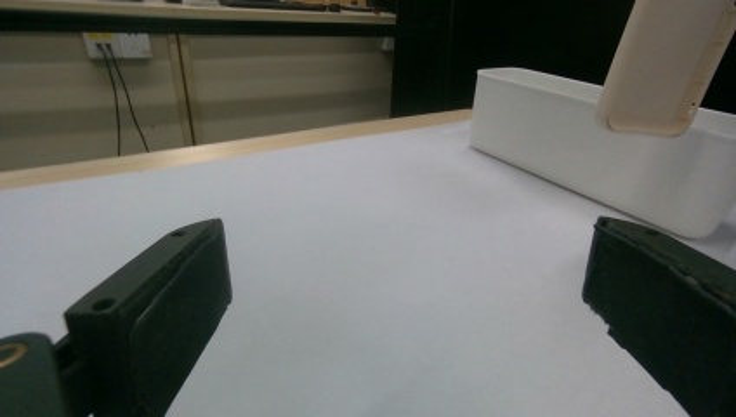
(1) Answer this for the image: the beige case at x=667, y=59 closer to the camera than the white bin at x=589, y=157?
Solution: yes
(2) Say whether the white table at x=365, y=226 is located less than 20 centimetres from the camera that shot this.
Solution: no
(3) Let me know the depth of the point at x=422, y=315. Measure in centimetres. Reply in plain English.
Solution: The distance between the lens and the point at x=422, y=315 is 23.4 centimetres.
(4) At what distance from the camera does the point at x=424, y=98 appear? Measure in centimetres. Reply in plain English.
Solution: Measured from the camera, the point at x=424, y=98 is 147.3 centimetres away.
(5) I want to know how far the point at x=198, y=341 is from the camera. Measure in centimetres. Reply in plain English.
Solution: Along the camera's viewing axis, the point at x=198, y=341 is 7.7 centimetres out.
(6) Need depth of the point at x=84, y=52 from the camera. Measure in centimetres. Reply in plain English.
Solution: Along the camera's viewing axis, the point at x=84, y=52 is 112.0 centimetres out.
